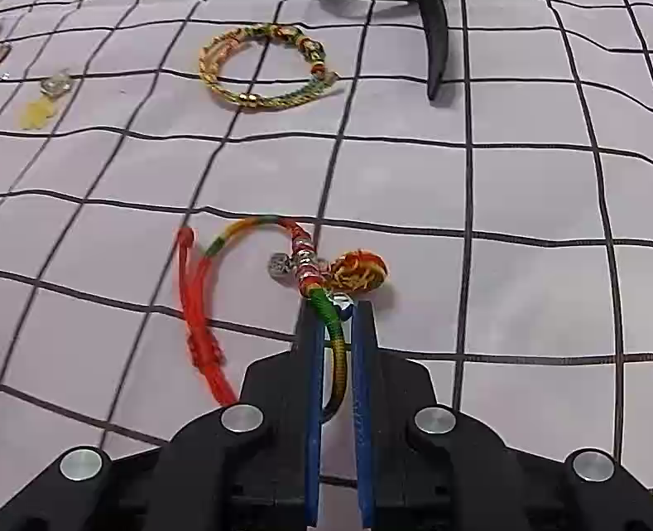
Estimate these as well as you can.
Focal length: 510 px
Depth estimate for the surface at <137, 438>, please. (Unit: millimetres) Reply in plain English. Relative to the camera, the surface at <137, 438> sits at a depth of 131mm.
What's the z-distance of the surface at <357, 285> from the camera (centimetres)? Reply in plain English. Looking through the camera, the surface at <357, 285> is about 14.4cm away.
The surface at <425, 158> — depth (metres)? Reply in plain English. The surface at <425, 158> sits 0.172m from the camera.
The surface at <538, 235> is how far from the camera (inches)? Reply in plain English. In camera coordinates, the surface at <538, 235> has a depth of 5.9in.
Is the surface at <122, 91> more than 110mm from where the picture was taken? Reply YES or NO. YES.
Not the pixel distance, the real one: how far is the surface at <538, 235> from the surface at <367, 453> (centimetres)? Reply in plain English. The distance of the surface at <538, 235> from the surface at <367, 453> is about 10.3cm.
